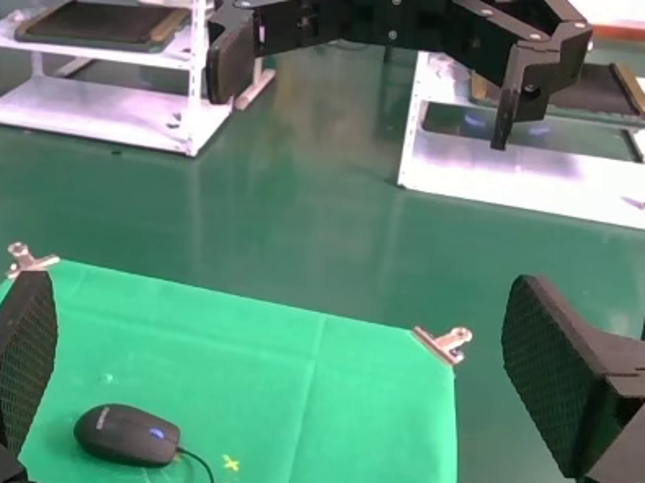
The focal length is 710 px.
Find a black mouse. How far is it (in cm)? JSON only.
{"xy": [131, 438], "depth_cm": 67.3}
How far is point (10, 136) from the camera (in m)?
2.77
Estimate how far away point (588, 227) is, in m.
2.39
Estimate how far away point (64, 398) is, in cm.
74.6
